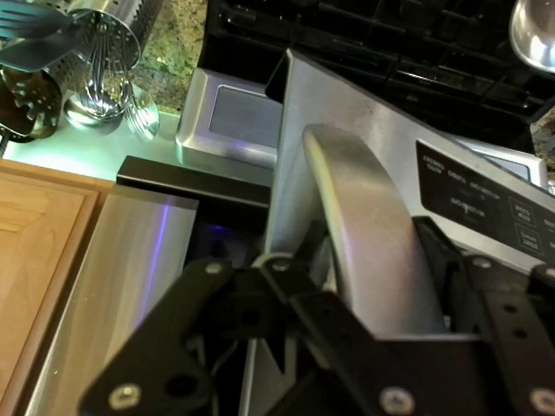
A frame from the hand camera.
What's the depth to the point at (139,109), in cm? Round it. 73 cm or so.
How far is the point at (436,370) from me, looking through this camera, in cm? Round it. Maybe 9 cm.
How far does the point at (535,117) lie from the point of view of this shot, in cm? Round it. Estimated at 94 cm.
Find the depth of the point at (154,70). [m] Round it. That's 0.96 m.
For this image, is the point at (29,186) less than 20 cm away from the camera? No
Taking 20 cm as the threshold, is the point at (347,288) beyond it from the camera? No
